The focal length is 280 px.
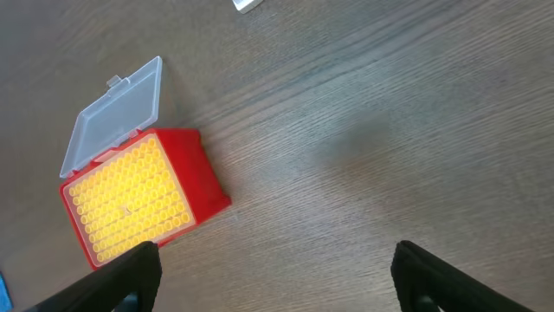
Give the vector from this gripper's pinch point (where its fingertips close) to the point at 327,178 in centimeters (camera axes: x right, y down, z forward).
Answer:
(4.5, -1.4, 14.5)

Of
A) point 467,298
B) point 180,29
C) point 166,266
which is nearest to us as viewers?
point 467,298

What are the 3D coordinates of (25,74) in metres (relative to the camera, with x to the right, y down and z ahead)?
(-0.305, -0.103, 0.344)

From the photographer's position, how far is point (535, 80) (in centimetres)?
19.4

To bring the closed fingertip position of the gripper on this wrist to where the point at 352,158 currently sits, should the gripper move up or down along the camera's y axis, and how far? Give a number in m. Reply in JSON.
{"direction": "up", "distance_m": 0.031}

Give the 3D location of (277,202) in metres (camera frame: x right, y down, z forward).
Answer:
(0.002, 0.040, 0.261)

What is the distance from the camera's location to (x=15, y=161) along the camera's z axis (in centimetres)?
36.6

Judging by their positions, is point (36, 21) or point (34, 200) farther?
point (34, 200)

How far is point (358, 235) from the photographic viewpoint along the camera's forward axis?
241mm

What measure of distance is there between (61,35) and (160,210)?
25.3 centimetres

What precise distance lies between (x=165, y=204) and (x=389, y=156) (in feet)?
0.603

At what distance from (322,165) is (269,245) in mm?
92

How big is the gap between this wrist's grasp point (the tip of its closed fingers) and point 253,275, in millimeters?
196

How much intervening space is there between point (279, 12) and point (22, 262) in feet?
1.497

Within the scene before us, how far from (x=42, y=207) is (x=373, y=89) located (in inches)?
16.32

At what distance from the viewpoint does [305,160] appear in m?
0.249

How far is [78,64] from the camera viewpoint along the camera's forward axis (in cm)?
31.7

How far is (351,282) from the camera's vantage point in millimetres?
247

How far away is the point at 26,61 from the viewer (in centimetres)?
34.2

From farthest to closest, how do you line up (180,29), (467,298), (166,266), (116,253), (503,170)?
(166,266), (180,29), (116,253), (503,170), (467,298)

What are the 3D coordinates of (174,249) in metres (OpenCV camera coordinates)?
(-0.108, 0.096, 0.302)

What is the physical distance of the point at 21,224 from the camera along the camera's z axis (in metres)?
0.374

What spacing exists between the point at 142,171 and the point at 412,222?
223 mm

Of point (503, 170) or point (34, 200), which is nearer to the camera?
point (503, 170)

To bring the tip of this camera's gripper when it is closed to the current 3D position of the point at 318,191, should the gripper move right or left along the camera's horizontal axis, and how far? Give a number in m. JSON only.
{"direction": "right", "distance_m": 0.037}

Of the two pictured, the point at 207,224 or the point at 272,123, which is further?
the point at 207,224

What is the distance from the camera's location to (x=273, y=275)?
0.884ft
